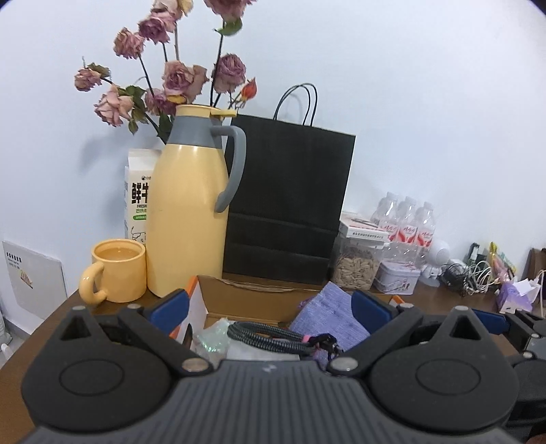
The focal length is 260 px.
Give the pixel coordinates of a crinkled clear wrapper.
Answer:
[212,337]

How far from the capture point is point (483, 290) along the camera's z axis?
0.601m

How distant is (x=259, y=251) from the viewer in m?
0.532

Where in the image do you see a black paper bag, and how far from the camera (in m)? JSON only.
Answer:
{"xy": [286, 208], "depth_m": 0.515}

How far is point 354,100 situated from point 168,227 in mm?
518

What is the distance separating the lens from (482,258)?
630 mm

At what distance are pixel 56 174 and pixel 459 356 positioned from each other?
0.914 metres

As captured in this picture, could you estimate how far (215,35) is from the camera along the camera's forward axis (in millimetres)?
495

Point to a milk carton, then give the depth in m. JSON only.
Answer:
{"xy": [138, 198], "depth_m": 0.429}

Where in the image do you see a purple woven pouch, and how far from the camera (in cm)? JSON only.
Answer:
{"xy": [327, 317], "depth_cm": 28.4}

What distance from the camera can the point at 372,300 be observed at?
0.373ft

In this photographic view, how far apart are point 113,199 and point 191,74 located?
0.430 m

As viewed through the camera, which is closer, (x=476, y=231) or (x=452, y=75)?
(x=452, y=75)

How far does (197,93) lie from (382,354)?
1.465ft

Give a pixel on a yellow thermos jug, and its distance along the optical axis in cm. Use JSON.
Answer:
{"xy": [187, 218], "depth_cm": 36.0}

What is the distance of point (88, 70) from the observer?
34.5 centimetres

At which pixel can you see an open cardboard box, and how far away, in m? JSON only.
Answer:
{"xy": [238, 302], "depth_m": 0.370}

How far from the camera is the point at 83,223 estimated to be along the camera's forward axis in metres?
0.617

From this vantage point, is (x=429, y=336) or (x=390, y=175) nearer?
(x=429, y=336)

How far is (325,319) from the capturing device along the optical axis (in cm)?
28.4

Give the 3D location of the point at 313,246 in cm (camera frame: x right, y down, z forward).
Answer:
(8.8, 3.8, 53.0)

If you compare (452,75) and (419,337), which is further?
(452,75)

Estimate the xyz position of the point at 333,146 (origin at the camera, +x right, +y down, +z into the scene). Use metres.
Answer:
(0.124, -0.161, 0.477)
